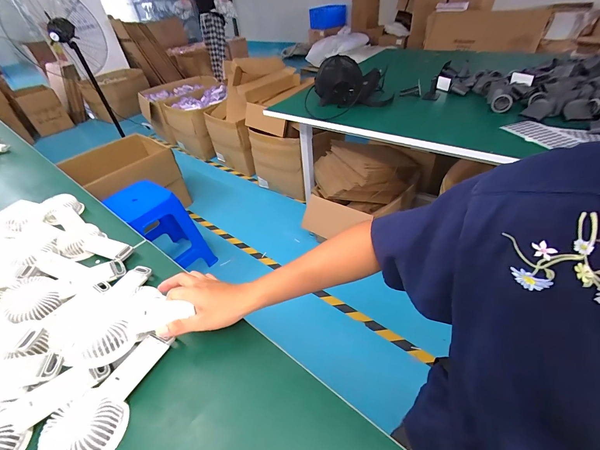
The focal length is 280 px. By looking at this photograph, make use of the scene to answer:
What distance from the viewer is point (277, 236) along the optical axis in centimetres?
199.7

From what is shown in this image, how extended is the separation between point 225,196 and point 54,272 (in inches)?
56.18

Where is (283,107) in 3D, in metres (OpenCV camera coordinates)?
(-0.063, -0.460, 1.105)

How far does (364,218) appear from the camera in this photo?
1238 mm

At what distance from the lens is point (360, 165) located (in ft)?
3.82

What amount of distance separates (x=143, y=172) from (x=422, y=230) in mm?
1752

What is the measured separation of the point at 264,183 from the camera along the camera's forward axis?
6.354ft

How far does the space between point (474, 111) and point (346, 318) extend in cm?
92.8

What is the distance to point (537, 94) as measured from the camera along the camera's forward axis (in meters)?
0.92

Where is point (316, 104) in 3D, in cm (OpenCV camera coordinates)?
(6.3, -46.8, 110.3)

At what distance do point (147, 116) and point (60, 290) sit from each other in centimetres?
239.2

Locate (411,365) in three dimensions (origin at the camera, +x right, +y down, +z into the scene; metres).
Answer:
(0.417, 0.526, 1.059)

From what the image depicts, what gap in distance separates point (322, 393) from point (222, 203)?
170.5 centimetres

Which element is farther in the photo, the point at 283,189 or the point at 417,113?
the point at 283,189

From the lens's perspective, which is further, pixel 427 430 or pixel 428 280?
pixel 427 430

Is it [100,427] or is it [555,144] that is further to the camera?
[555,144]

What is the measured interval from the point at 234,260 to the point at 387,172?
2.911 feet

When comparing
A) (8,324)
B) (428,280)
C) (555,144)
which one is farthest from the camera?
(555,144)

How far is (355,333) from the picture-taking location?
115.7cm

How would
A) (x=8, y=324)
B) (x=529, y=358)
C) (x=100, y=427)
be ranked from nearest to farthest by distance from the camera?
(x=529, y=358) < (x=100, y=427) < (x=8, y=324)

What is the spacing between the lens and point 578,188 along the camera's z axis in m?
0.17

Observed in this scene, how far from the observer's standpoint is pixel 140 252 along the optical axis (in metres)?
0.61

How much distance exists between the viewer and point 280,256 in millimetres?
1996
